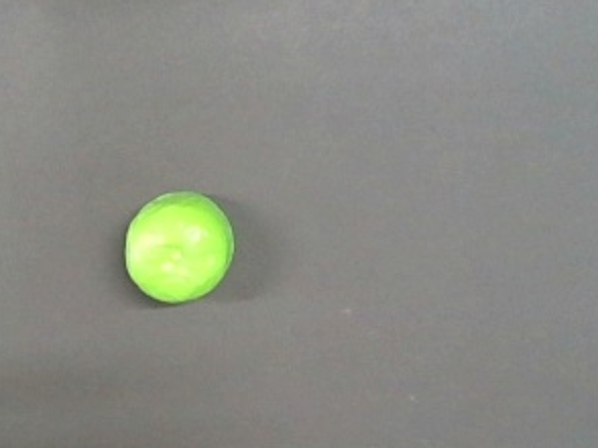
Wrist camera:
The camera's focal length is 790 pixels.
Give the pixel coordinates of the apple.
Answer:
(180,247)
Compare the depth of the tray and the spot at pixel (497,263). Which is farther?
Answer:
Not in the image.
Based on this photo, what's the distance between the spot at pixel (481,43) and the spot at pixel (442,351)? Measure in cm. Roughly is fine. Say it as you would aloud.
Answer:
Twenty-two centimetres.
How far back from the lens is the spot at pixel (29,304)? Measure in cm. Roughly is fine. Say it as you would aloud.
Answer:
Fifty-eight centimetres.
